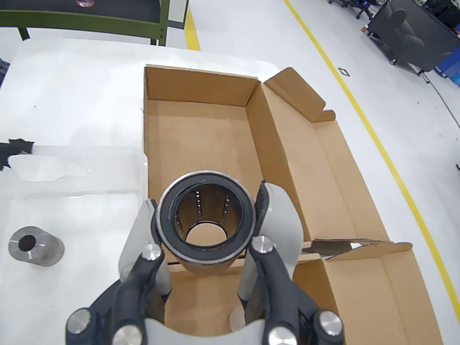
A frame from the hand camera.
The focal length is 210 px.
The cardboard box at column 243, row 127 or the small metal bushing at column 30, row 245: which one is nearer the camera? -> the small metal bushing
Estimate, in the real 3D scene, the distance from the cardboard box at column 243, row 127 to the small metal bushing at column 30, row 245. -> Roughly 38.3 cm.
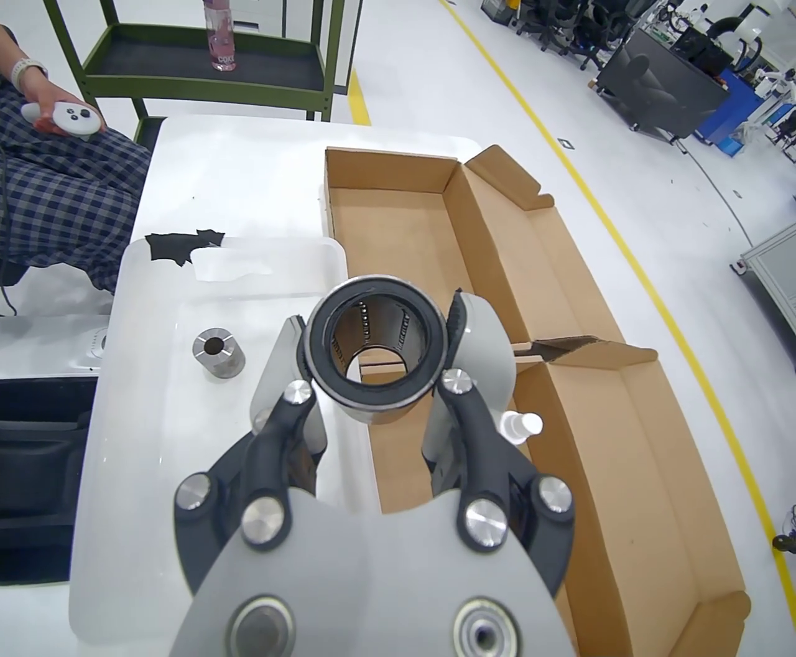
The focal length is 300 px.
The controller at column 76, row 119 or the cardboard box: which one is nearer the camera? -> the cardboard box
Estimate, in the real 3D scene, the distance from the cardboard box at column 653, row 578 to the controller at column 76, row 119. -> Roughly 104.5 cm.
